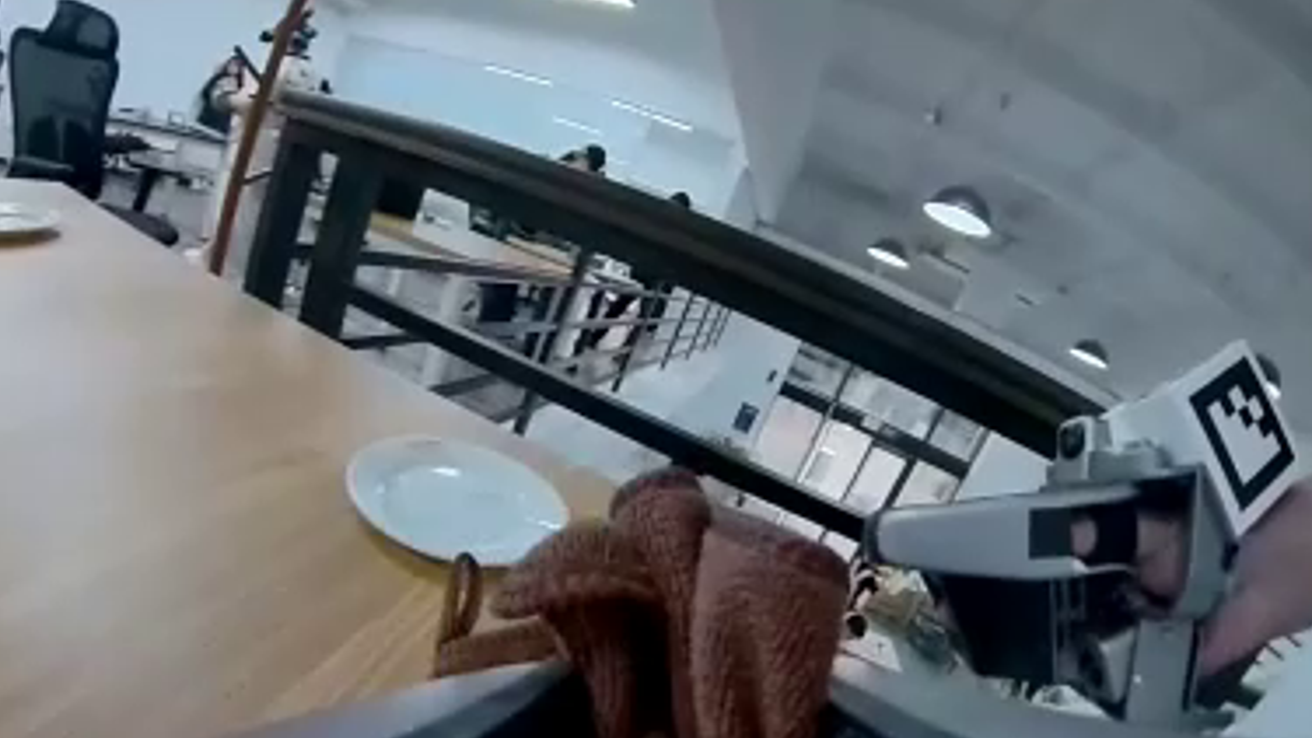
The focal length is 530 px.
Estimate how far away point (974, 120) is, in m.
3.604
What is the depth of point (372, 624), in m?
0.228
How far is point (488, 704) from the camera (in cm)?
8.3
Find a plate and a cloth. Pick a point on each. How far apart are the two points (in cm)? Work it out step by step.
Plate: pixel (442, 498), depth ≈ 34.1 cm
Cloth: pixel (701, 620), depth ≈ 9.4 cm
Offset in the image plane ≈ 16.1 cm
Depth offset = 34.1 − 9.4 = 24.7 cm
Distance = √(offset in the image plane² + depth offset²) = √(16.1² + 24.7²) = 29.5 cm
